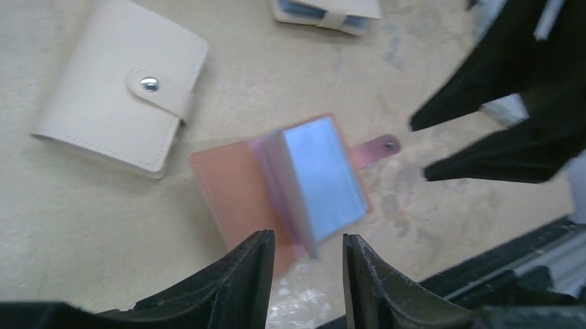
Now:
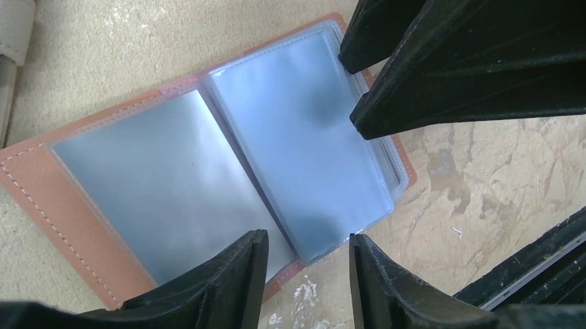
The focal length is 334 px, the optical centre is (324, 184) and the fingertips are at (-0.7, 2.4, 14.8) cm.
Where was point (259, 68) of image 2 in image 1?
[296, 136]
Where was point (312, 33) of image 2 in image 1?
[319, 122]
